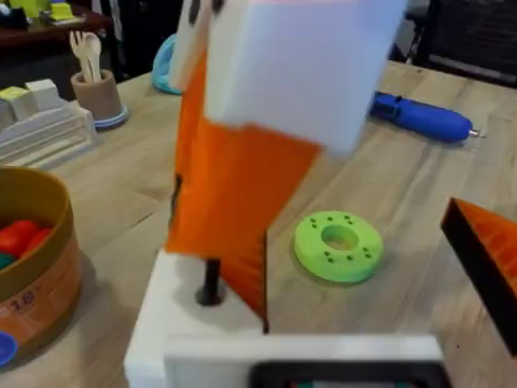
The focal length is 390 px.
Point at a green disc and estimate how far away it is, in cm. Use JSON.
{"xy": [337, 247], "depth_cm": 40.3}
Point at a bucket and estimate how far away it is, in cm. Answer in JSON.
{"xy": [15, 291], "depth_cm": 25.2}
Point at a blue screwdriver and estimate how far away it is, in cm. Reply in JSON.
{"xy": [419, 114], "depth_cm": 60.3}
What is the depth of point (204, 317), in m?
0.126
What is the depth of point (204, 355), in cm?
10.2
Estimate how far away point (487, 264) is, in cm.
10.8
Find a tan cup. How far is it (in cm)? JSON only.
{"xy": [95, 96], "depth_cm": 55.4}
